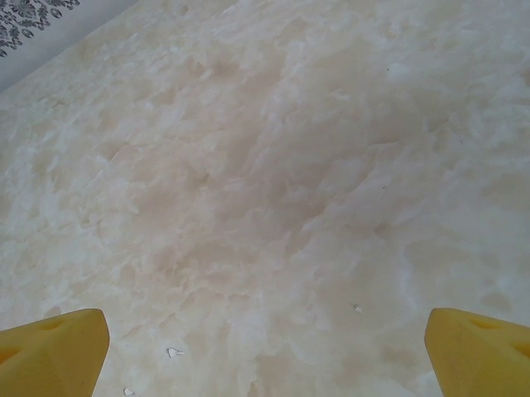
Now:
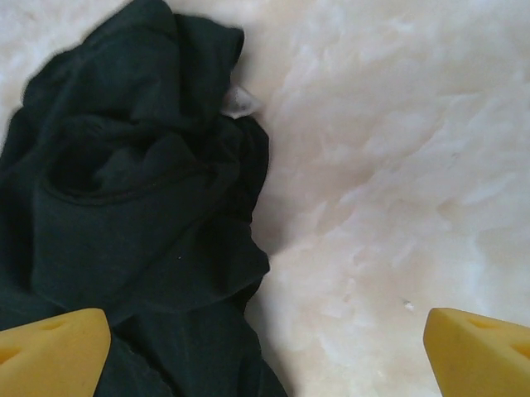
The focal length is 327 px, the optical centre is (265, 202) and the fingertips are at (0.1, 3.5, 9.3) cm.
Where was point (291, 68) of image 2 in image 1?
[262, 130]
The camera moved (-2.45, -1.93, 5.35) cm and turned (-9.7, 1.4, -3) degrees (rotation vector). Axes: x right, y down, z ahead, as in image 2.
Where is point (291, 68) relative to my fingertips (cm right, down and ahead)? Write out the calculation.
Same point in image 1: (262, 130)
Lens distortion: small
Corrected for the turn = (262, 130) rotated by (9.7, -1.4, 3) degrees = (259, 69)
Parallax in x = 259 - 291 = -32 px
Pixels from centre = 259 - 265 = -6 px
Depth = (focal length * move right - pixels from centre * move ahead) / parallax = (327 * (-2.45) - (-6) * 5.35) / (-32) = (-801.15 - (-32.1)) / (-32) = -769.05 / (-32) = 24.0 cm
Right of the camera = (x - centre x) * depth / focal length = (291 - 265) * 24.0 / 327 = 1.9 cm
Down from the camera = (y - centre y) * depth / focal length = (68 - 202) * 24.0 / 327 = -9.8 cm
Offset = (right, down, depth) - fingertips = (1.9, -9.8, 24.0) - (0.1, 3.5, 9.3) = (1.8, -13.3, 14.7) cm
Would the fingertips close on that exact spot? no
